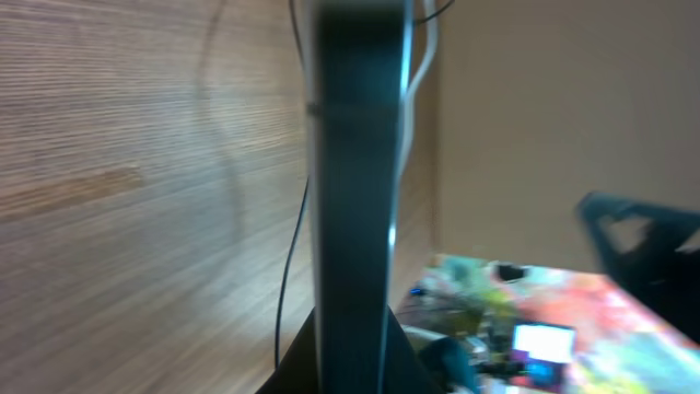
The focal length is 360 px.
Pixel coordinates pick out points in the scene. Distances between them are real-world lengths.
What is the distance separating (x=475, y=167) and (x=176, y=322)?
2.456ft

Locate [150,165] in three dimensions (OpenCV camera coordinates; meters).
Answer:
(-0.146, -0.023, 0.256)

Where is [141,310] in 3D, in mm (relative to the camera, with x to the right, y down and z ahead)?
(-155, 83, 261)

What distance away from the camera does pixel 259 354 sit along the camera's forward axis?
380 millimetres

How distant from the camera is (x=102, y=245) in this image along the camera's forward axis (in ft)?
0.764

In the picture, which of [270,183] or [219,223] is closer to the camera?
[219,223]

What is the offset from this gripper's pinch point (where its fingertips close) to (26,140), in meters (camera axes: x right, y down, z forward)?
(-0.179, -0.066, 0.099)

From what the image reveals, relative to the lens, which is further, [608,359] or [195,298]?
[608,359]

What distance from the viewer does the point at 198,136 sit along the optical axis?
0.290 metres

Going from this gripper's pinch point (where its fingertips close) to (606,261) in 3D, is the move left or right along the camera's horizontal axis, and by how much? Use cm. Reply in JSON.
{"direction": "right", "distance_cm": 16.9}

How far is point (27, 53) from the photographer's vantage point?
0.628 ft

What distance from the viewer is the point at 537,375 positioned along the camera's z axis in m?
2.105

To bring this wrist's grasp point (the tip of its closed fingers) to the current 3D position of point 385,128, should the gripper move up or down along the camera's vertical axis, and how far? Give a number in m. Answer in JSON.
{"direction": "up", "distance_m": 0.043}

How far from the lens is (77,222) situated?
0.219 m

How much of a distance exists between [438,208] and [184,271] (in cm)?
74.7

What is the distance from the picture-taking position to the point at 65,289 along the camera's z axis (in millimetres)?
217

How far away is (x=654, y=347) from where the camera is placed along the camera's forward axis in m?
2.056

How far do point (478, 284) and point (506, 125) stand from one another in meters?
1.835

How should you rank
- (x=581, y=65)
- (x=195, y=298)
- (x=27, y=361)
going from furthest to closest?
(x=581, y=65)
(x=195, y=298)
(x=27, y=361)

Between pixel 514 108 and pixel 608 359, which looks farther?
pixel 608 359

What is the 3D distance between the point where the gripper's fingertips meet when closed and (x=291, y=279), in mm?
336

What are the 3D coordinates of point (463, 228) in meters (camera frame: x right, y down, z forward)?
(0.293, 0.078, 0.923)

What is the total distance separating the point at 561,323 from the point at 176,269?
2.573 m

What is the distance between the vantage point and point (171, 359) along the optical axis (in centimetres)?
28.6

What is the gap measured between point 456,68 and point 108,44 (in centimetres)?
76.4

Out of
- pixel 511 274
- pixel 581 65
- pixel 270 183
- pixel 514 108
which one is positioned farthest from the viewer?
pixel 511 274

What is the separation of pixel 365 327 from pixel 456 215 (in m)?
0.901
